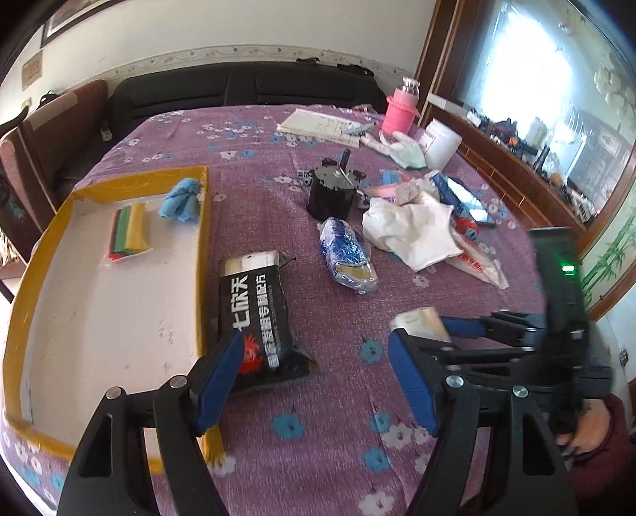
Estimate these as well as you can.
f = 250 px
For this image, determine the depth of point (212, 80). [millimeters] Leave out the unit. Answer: 1045
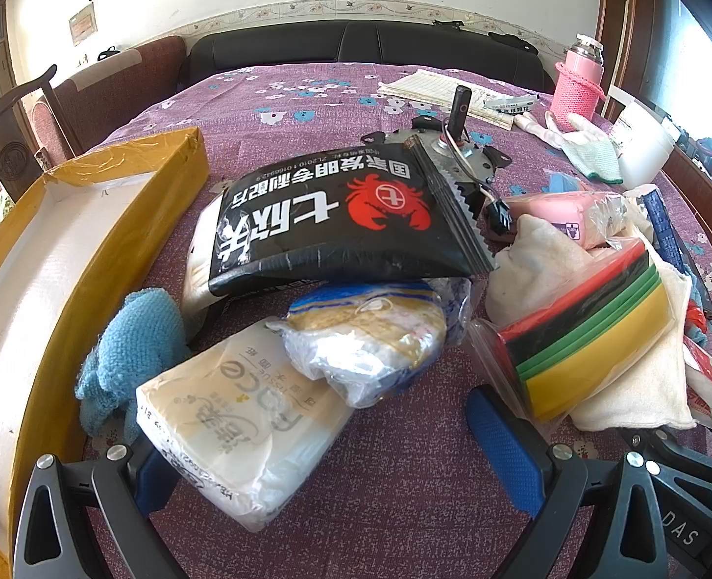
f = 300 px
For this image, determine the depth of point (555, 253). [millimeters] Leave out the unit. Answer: 112
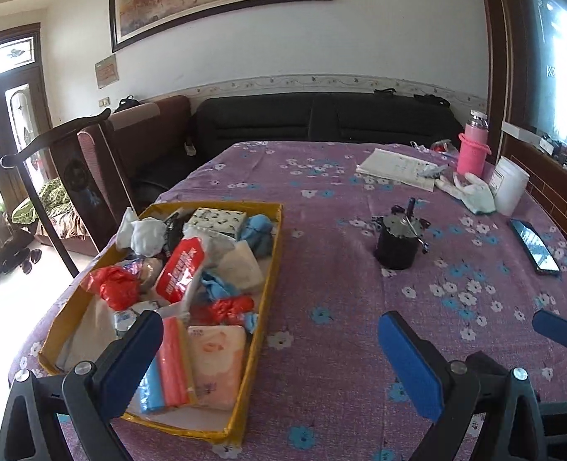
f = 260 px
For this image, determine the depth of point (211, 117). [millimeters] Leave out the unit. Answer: 1598
